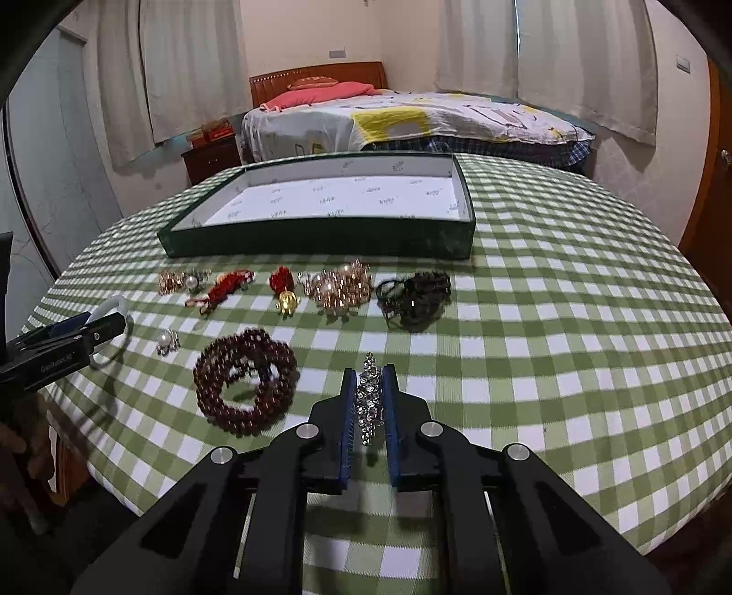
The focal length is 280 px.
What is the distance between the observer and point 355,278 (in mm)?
188

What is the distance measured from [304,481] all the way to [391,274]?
16.8 centimetres

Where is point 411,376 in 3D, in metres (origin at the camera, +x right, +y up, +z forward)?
(0.022, -0.037, 0.145)

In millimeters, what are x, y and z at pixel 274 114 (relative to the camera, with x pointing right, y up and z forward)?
(-555, 1119, 1284)

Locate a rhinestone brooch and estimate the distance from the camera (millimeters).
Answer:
(370,403), 118 millimeters

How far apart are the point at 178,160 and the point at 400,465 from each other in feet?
9.248

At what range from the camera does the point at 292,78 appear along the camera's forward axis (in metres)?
1.872

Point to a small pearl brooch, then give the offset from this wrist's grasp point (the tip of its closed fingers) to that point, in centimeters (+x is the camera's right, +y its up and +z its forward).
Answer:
[167,341], offset (-15.3, 1.1, 4.0)

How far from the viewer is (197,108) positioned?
5.185 ft

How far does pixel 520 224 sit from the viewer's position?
0.254 metres

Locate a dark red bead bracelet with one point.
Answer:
[244, 386]

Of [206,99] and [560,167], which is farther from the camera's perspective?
[206,99]

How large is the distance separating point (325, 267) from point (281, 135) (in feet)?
3.721

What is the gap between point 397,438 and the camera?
0.072 metres

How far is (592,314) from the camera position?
0.160 m

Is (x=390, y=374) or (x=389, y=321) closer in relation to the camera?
(x=390, y=374)

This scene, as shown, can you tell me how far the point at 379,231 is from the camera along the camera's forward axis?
209 millimetres

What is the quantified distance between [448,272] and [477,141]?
2.542ft

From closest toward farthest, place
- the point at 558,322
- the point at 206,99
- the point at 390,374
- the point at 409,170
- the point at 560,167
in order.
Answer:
the point at 390,374 → the point at 558,322 → the point at 409,170 → the point at 560,167 → the point at 206,99

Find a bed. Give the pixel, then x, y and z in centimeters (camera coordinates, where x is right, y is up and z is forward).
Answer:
[411, 122], at (10.8, 47.9, 61.4)

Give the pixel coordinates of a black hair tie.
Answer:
(413,297)

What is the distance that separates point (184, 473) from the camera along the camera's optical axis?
0.105m
